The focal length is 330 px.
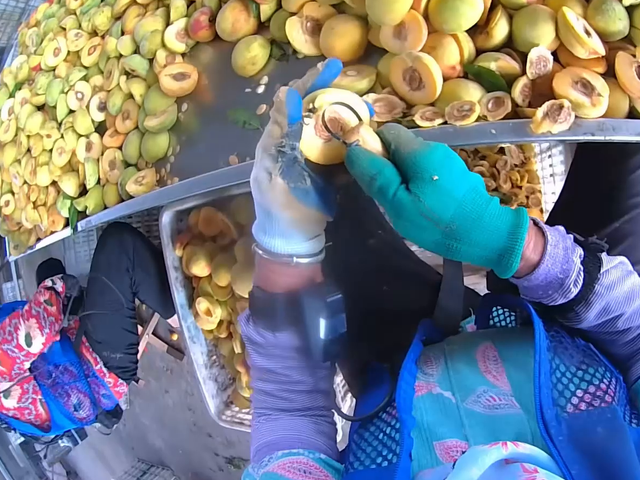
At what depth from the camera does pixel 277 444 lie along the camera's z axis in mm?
265

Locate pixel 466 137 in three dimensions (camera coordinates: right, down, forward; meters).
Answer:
(0.131, -0.097, 0.276)

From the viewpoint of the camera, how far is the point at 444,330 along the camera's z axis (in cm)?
31.8

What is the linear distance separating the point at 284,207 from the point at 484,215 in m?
0.135

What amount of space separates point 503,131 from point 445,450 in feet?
0.891

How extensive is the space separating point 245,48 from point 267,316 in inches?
13.40

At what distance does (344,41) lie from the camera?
325 mm

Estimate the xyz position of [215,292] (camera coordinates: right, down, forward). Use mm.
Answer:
(-218, 104, 658)

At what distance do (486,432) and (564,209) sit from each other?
336 mm

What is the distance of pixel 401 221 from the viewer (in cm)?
21.1

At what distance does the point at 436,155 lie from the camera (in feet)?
0.675

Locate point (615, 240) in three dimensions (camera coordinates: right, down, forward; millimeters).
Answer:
(355, -4, 287)

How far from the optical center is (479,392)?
0.198m

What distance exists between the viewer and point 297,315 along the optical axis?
0.270m

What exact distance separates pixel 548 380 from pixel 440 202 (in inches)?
5.33

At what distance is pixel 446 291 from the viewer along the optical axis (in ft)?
1.199

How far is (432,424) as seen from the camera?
19.5cm
